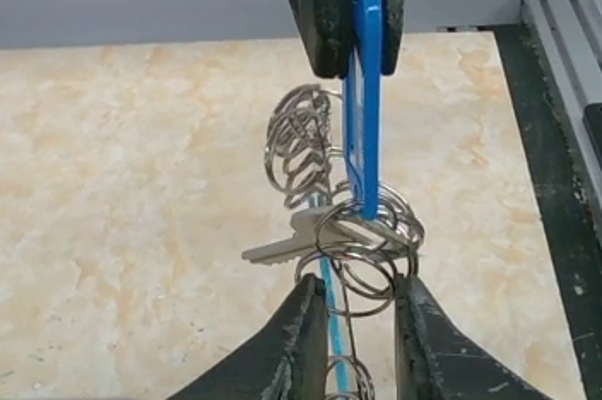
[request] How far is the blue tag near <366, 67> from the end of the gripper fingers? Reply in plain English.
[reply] Measured at the fingertips, my distance to the blue tag near <366, 67> is 6.0 cm.
